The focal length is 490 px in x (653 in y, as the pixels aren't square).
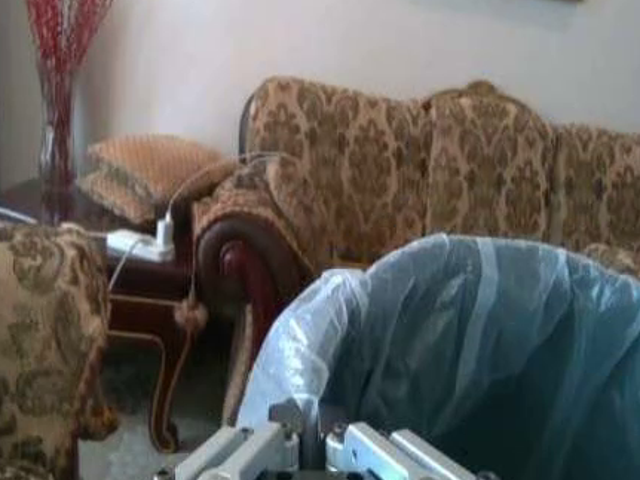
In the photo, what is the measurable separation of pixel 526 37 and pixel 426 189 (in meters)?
0.763

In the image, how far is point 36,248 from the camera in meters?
0.843

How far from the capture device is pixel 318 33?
212.9cm

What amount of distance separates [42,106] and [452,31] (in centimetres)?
181.7

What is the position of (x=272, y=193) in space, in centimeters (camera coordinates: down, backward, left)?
(-10.8, -149.1, 15.0)

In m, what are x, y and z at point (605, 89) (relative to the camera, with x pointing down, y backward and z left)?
(-0.514, -2.316, -1.298)

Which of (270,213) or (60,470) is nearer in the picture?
(60,470)

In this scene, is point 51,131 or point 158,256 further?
point 51,131

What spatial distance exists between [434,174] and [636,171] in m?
0.824

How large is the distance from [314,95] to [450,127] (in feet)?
1.846

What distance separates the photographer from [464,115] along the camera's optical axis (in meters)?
2.008

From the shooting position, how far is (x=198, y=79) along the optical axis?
209.3cm

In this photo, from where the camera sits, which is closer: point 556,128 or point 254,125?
point 254,125

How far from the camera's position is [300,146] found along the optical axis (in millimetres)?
1867

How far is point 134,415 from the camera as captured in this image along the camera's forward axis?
5.222ft

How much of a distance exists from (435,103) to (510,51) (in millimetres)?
462

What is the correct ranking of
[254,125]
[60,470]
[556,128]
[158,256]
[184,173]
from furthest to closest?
[556,128], [254,125], [184,173], [158,256], [60,470]

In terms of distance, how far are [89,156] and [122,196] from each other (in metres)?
0.226

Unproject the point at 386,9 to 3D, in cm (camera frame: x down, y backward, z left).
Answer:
(-75.4, -215.0, -28.6)

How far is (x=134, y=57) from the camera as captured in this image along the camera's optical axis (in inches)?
80.57

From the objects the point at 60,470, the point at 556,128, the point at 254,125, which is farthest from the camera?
the point at 556,128

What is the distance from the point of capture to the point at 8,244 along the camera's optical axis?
2.725 feet

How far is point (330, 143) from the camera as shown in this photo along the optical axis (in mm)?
1906
